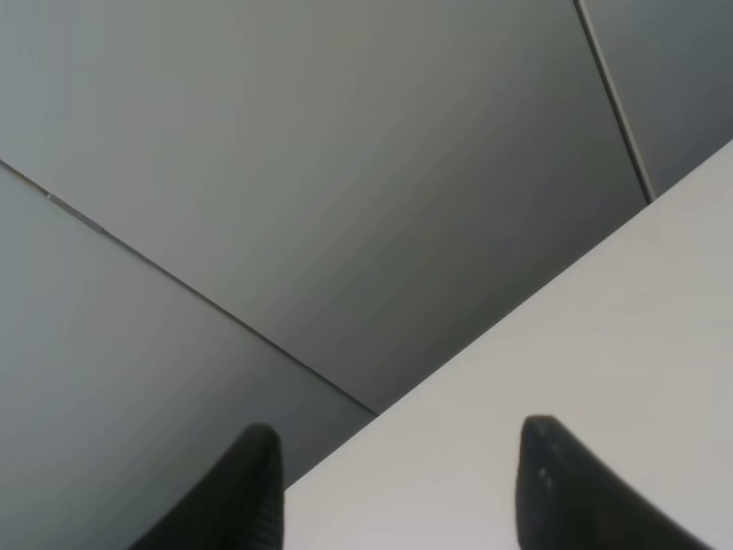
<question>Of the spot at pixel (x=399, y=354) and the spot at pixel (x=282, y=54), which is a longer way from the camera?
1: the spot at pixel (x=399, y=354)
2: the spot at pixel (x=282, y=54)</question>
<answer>1</answer>
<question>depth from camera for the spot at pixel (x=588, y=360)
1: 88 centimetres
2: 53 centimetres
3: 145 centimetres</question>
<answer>2</answer>
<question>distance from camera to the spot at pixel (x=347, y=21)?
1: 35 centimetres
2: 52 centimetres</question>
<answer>2</answer>
